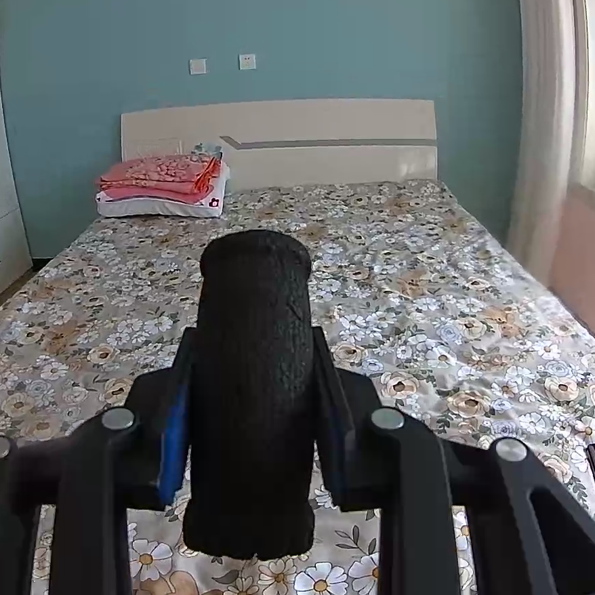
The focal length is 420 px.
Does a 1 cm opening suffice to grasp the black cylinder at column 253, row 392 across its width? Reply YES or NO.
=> NO.
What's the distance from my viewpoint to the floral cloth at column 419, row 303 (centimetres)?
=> About 110.4 cm.
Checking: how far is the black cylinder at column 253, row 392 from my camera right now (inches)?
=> About 3.4 in.
